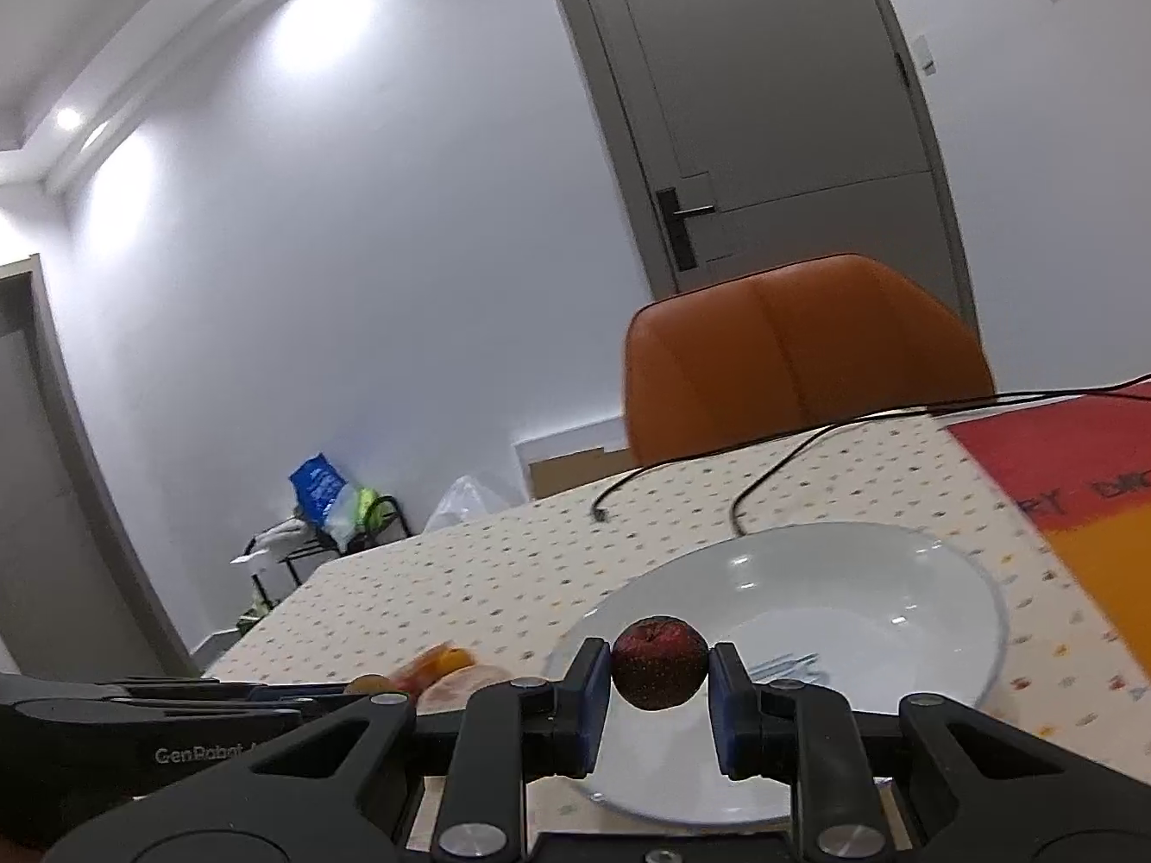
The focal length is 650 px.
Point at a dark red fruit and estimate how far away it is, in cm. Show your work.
Pixel: (657, 657)
Edge pixels: (660, 616), (660, 709)
Size in pixels = 709 - 616 = 93 px
Physical size ≈ 2.0 cm
Depth = focal length * physical size / size in pixels = 650 * 2.0 / 93 = 14.0 cm
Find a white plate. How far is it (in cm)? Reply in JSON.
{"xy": [868, 610], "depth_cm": 30.8}
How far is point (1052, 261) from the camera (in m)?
1.096
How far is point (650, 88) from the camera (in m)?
1.488
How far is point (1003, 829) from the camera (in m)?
0.053
